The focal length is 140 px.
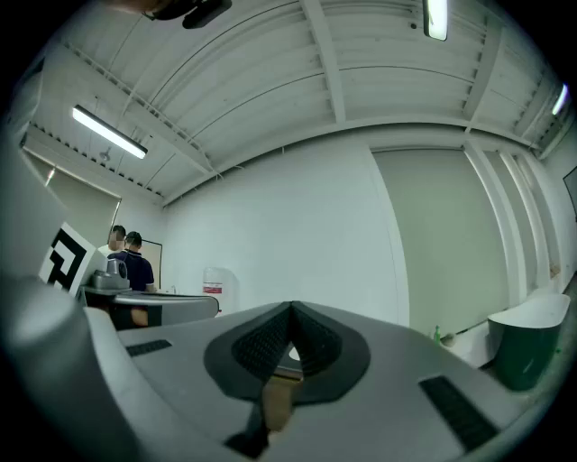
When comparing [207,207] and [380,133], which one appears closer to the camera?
[380,133]

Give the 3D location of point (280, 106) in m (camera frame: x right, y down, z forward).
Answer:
(-0.095, -1.345, 1.168)

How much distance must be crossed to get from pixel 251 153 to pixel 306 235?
1.27 metres

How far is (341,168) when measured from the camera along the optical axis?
1229 mm

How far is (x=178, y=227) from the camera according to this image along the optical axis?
6.597 feet

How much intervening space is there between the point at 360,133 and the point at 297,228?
135.1 cm

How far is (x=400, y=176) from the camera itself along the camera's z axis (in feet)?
3.71

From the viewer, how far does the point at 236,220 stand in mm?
1496

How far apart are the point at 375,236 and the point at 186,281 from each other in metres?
2.25

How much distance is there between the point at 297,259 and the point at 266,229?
435 mm

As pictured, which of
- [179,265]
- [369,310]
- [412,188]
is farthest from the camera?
[179,265]

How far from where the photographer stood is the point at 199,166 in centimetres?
162.1

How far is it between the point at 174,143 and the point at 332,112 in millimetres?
1946

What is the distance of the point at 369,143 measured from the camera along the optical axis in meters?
1.29

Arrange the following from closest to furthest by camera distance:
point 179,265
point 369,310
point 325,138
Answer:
1. point 369,310
2. point 325,138
3. point 179,265

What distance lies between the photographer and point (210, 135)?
140.3 cm

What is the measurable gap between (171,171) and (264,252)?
88.08 inches

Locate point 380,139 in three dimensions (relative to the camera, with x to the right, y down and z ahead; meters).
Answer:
(1.028, -1.036, 1.210)

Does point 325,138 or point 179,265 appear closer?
point 325,138

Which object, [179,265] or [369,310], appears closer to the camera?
[369,310]

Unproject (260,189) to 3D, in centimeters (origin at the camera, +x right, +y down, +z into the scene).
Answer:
(-34.0, -47.7, 151.4)

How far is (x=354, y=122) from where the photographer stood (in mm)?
1149

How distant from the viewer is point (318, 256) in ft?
3.46
